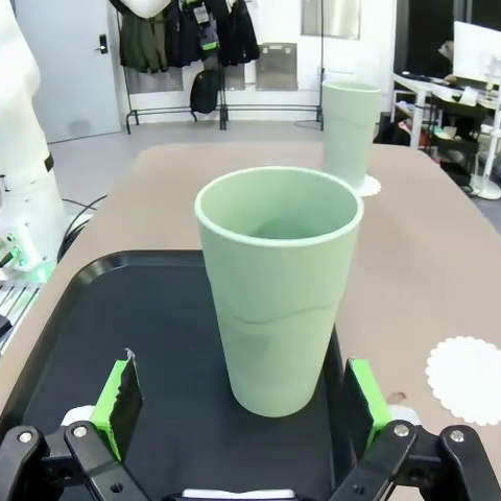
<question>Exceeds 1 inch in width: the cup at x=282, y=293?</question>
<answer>Yes</answer>
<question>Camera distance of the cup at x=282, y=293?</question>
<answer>Approx. 6.9 inches</answer>
